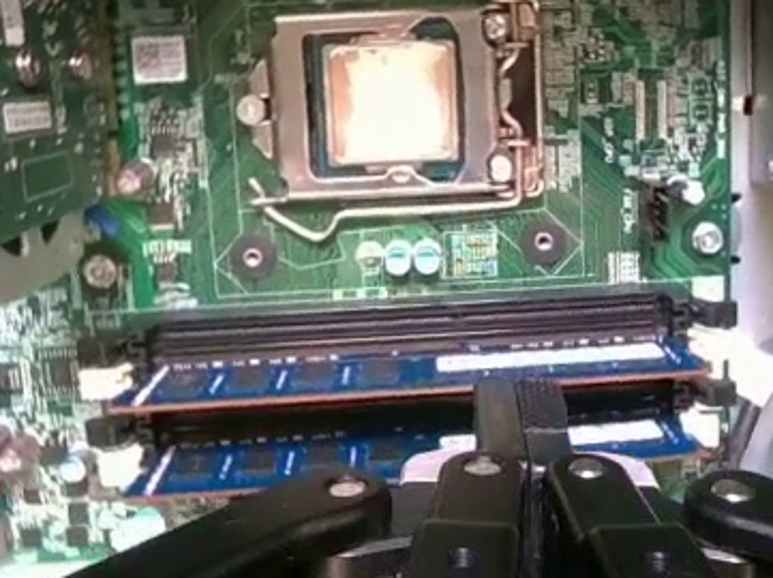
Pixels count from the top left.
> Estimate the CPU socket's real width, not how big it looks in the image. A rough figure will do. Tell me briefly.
Side to side, the width of the CPU socket is about 5 cm.
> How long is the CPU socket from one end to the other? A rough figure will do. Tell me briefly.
Along its longest axis, the CPU socket measures 7 cm.
